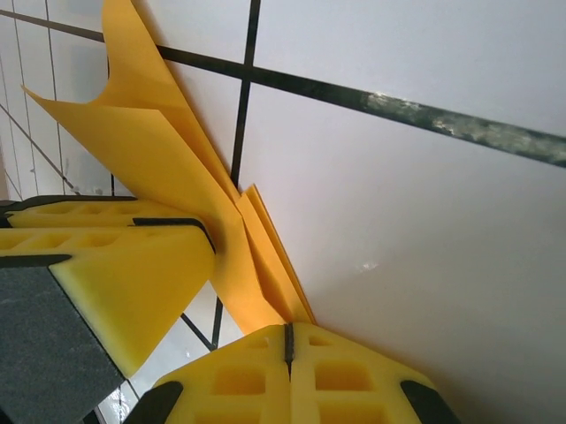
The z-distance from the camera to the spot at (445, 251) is 0.06 m.
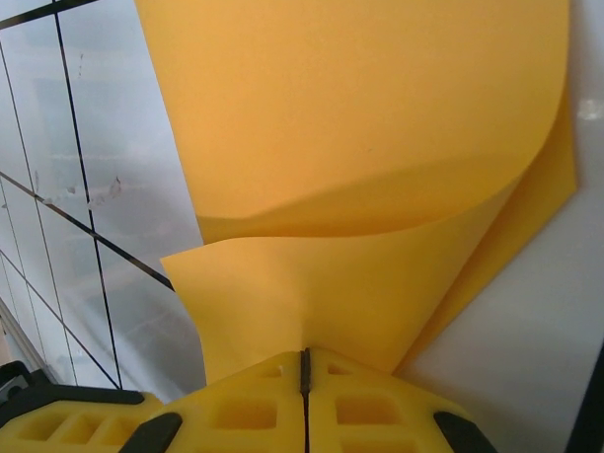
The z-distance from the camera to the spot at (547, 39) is 0.05 m.
